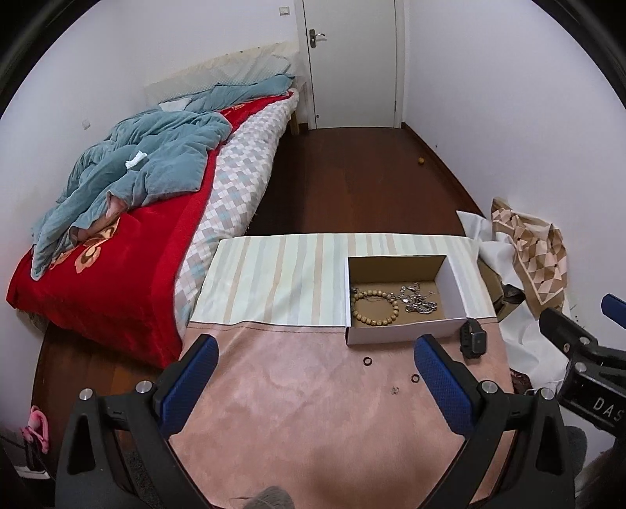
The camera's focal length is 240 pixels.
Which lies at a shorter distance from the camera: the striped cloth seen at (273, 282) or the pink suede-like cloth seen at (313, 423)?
The pink suede-like cloth.

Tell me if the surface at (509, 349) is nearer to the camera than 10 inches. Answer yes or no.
No.

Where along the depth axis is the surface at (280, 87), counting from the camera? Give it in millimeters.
Around 1410 millimeters.

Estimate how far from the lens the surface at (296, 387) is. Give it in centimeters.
Around 31.9 centimeters.

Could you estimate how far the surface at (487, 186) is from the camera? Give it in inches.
Around 38.2 inches.

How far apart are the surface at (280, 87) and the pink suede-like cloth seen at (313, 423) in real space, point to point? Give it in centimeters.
Around 192.8 centimeters.

